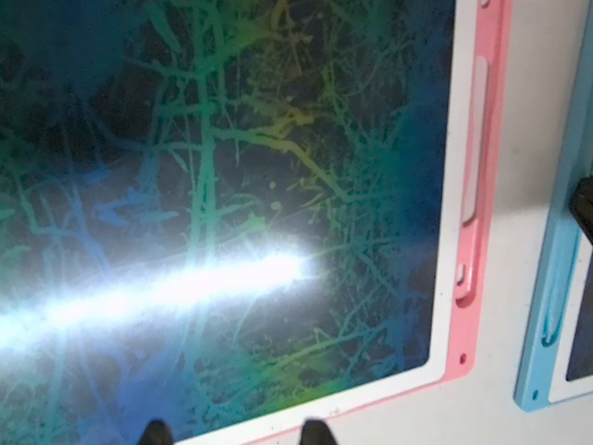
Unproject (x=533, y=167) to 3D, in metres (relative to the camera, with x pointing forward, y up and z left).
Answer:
(0.214, 0.022, -0.093)

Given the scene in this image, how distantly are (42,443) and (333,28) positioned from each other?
0.153 m

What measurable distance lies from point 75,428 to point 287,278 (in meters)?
0.082

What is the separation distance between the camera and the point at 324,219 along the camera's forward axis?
0.583 feet

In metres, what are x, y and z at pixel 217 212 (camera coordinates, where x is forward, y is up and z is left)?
(0.159, 0.004, 0.026)

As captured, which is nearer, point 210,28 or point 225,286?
point 210,28

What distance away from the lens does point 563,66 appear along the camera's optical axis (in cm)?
20.3

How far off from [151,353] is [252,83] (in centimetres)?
8.8

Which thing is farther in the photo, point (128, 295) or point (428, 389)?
point (428, 389)

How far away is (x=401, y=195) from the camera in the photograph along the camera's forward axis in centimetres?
18.8

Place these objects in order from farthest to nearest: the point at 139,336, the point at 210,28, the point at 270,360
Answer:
the point at 270,360 → the point at 139,336 → the point at 210,28

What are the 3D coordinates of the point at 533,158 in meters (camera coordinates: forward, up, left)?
(0.213, 0.025, -0.093)

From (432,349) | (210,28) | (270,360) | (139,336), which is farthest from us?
(432,349)

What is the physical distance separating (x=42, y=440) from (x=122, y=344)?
0.038 meters

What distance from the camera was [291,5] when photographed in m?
0.146

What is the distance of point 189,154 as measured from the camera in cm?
14.8

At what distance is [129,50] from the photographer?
131 mm

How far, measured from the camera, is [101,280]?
0.150 meters

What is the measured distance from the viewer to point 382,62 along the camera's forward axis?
16.7 centimetres

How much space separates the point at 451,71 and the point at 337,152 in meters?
0.050

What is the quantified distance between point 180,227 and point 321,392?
0.088 metres

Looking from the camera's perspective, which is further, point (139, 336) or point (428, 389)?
point (428, 389)

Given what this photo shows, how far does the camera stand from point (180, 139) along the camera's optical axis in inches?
5.73
